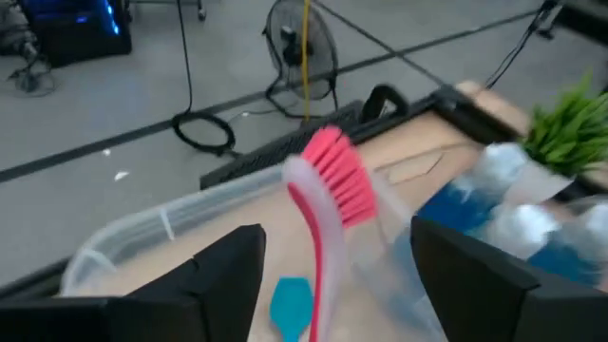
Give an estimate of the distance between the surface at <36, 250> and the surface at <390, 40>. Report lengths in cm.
283.8 cm

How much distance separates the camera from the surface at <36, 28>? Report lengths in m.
1.673 m

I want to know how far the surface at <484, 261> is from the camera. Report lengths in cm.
7.0 cm

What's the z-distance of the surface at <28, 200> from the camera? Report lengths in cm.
121.6 cm

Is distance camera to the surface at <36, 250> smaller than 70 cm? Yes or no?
No

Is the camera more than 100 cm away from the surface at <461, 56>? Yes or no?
Yes

